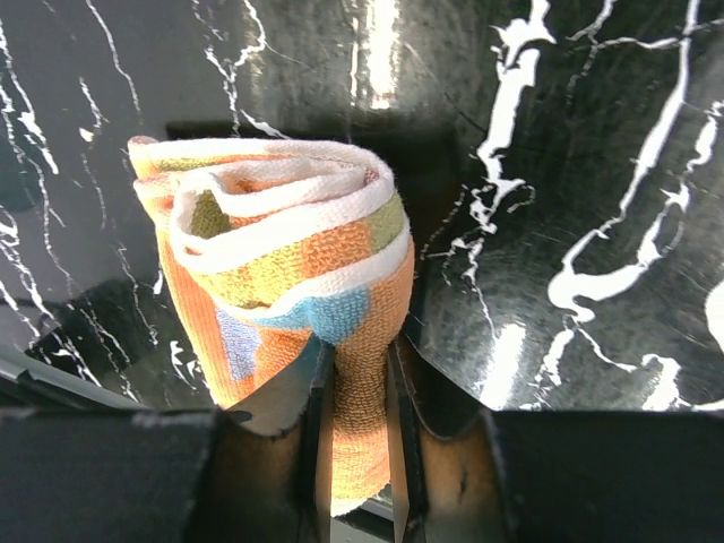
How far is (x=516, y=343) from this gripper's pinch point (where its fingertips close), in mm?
53

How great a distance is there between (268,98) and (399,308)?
0.075 meters

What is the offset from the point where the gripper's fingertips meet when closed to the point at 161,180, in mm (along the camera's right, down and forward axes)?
(-70, -53, 4)

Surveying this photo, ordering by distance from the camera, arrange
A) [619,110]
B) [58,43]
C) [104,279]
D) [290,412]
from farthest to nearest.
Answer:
[104,279]
[58,43]
[619,110]
[290,412]

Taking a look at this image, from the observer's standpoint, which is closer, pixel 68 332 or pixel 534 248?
pixel 534 248

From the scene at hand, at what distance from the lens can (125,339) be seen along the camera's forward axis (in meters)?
0.259

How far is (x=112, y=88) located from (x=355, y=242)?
0.378ft

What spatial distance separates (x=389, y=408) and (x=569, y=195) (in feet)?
0.241

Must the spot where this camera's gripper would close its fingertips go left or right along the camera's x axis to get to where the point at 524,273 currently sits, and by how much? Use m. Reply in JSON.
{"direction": "right", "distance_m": 0.050}

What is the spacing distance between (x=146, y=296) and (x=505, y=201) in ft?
0.600

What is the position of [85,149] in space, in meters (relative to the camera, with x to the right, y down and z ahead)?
(-0.114, -0.051, 0.178)

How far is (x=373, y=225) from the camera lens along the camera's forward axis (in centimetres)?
10.8

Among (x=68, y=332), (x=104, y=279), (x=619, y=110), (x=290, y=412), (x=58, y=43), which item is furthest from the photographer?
(x=68, y=332)

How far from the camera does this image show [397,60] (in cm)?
11.4

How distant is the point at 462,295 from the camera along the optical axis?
149mm

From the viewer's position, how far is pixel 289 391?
0.292 feet

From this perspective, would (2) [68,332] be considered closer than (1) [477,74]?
No

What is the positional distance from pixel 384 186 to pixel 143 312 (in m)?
0.180

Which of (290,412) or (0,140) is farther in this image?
(0,140)

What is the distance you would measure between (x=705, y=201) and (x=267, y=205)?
0.107 metres

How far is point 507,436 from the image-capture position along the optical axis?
3.4cm

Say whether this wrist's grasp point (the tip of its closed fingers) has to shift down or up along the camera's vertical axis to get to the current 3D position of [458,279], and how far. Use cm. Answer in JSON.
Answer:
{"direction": "up", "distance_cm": 1.8}

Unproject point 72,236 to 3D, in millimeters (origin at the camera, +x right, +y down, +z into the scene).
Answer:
(-146, -20, 218)

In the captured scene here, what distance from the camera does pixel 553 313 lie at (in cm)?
14.0

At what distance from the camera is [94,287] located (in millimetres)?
238

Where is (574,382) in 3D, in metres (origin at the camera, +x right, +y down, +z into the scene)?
(0.072, 0.037, 0.152)

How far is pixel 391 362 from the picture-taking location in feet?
0.355
